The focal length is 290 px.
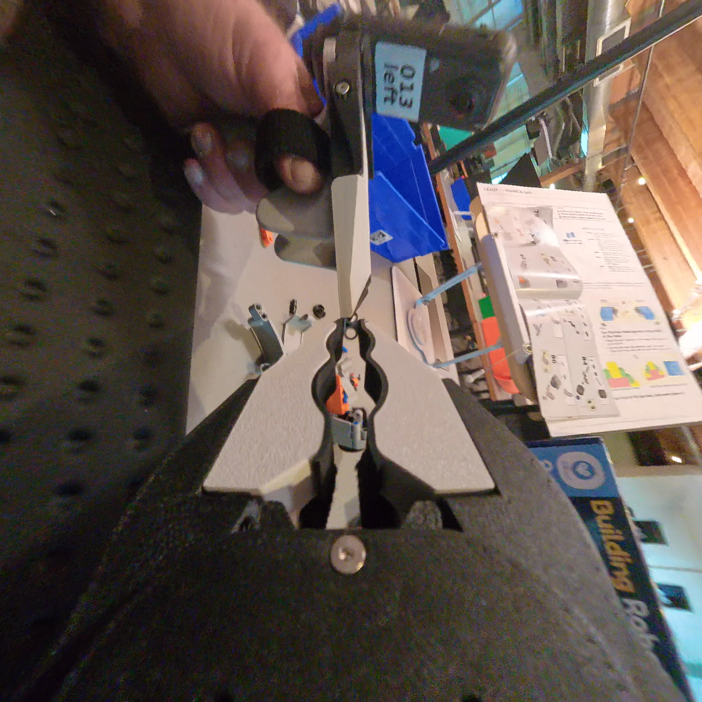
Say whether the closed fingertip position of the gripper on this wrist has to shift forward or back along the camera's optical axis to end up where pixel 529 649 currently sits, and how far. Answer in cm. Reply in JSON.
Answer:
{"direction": "back", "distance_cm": 11.2}

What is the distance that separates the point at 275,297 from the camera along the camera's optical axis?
281 mm

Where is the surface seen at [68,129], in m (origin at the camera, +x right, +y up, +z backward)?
(-0.149, 0.116, -0.155)

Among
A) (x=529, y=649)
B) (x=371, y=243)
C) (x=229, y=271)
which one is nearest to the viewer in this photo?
(x=529, y=649)

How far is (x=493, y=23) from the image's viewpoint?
15.933ft

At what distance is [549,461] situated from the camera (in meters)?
0.382

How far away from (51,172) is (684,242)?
22.530 ft

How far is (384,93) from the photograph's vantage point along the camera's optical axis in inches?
7.55

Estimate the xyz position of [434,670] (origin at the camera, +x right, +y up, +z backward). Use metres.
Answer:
(0.011, -0.042, -0.038)

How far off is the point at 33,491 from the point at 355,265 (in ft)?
0.522

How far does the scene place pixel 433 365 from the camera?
0.560 meters

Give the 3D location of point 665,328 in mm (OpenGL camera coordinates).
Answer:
(514, 36, -482)

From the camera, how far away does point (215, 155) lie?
0.552 feet

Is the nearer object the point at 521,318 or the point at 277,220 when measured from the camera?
the point at 277,220

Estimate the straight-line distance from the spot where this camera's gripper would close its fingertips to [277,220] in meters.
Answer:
0.064

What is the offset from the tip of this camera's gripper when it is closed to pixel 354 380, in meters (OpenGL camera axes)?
(0.003, -0.048, -0.179)

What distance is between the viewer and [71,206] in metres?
0.148

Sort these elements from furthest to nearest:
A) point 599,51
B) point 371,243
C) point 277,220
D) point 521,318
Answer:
point 599,51 > point 371,243 > point 521,318 > point 277,220

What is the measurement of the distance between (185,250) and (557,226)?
593mm

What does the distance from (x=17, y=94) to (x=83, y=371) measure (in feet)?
0.454

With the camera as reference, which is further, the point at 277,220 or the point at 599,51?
the point at 599,51

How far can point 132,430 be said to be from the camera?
0.474 ft

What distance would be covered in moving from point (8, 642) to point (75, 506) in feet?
0.134

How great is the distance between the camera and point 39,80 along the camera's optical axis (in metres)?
0.150

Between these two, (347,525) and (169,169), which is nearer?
(169,169)

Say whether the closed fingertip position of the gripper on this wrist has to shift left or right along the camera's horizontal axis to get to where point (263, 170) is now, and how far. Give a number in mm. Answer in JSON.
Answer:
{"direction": "left", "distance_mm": 45}

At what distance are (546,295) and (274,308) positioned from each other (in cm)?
41.9
